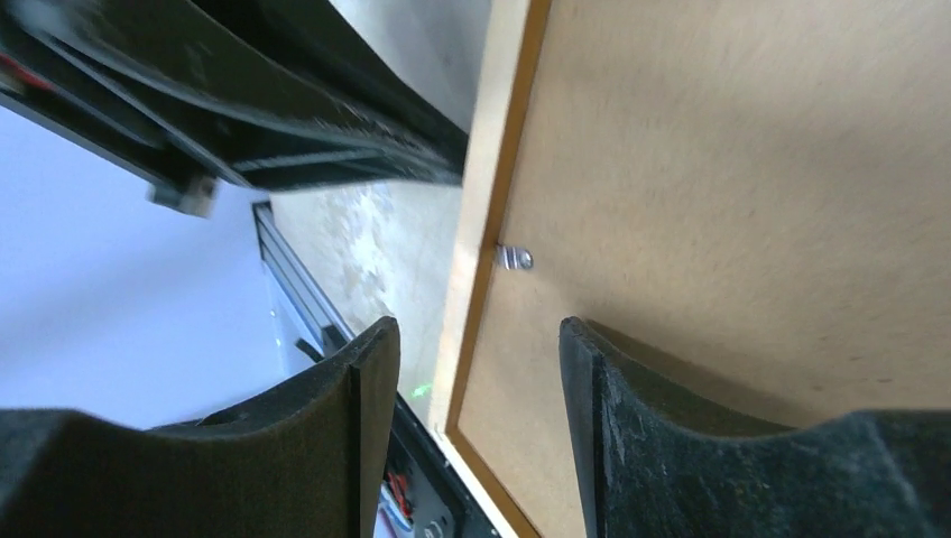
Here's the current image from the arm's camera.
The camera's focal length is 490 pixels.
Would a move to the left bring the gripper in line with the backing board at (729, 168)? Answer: no
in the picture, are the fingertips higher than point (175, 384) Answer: yes
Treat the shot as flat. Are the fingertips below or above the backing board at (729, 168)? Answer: below
